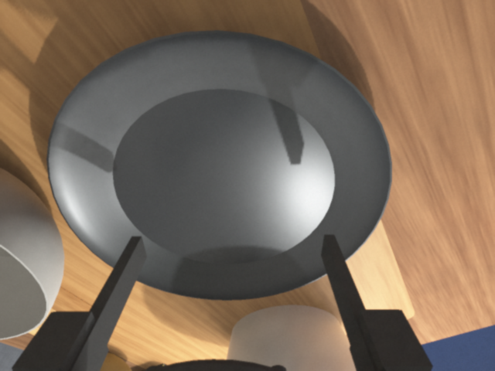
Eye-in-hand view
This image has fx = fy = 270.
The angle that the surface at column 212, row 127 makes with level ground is 0 deg.
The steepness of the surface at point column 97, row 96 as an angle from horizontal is 32 deg.
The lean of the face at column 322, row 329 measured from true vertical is 9 deg.
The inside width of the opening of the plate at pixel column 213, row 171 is 8in.
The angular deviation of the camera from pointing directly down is 37 deg.
